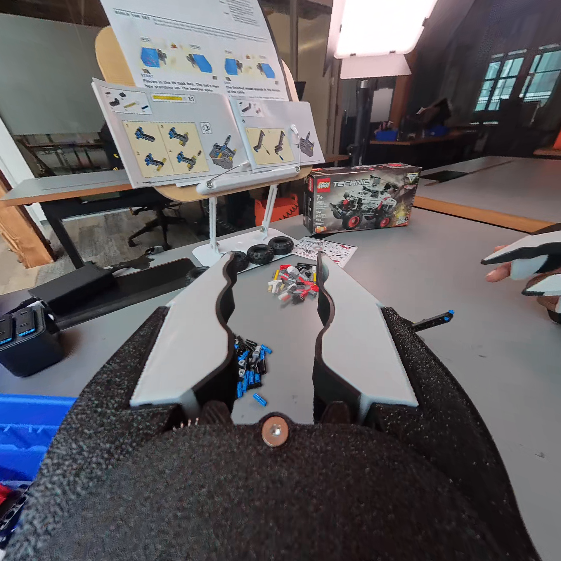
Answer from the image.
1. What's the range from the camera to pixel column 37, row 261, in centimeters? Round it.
193
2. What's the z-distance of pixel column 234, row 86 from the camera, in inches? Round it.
16
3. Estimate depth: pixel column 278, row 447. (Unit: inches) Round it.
2
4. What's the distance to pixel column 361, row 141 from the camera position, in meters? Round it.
0.75
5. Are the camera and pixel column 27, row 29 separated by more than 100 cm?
yes
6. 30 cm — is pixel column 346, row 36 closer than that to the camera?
no
